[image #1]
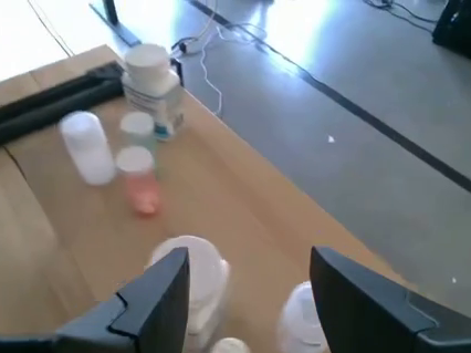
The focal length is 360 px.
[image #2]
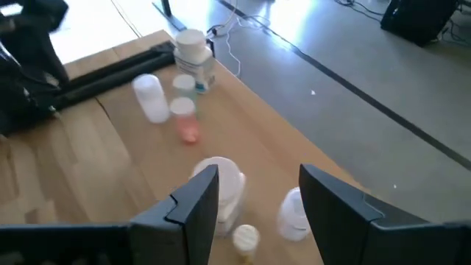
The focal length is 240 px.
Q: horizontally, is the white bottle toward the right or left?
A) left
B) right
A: A) left
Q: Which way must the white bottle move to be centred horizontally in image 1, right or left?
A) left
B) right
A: B) right
